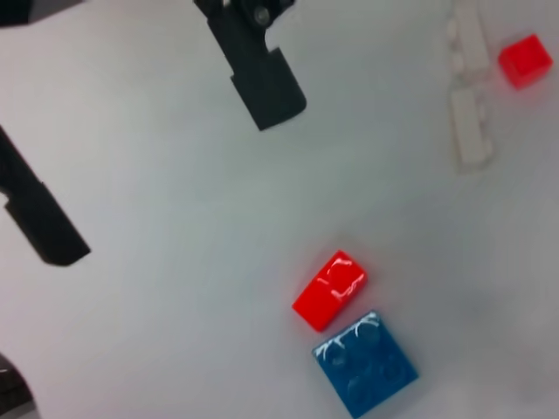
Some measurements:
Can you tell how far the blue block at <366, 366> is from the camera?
Close to 21 centimeters.
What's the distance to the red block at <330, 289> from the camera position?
Close to 21 centimeters.
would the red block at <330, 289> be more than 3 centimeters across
no
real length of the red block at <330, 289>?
My estimate is 3 centimeters.
